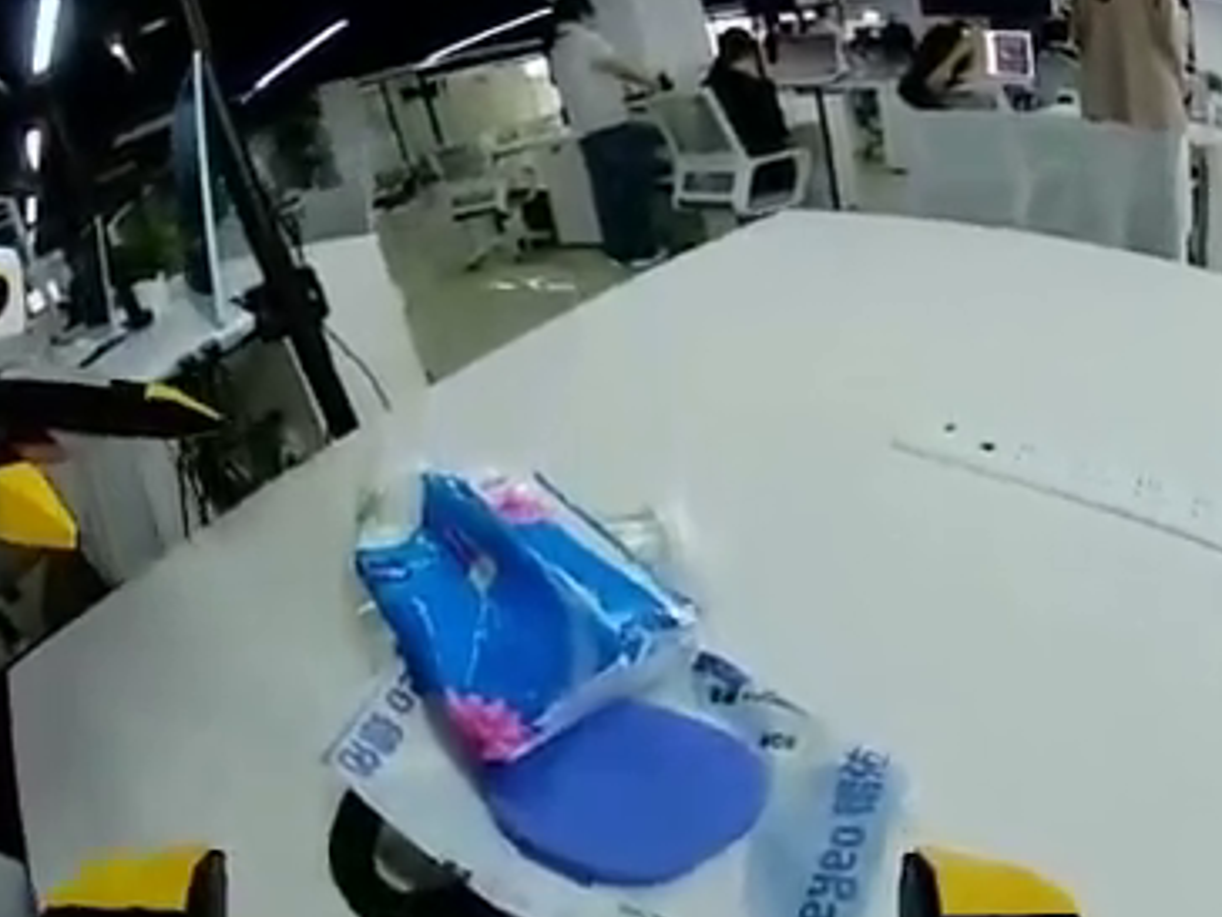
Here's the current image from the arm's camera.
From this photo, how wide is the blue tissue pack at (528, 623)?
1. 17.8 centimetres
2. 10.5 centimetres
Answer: 2.
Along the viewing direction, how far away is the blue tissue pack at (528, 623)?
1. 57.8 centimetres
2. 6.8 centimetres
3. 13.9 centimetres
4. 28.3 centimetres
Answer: 4.
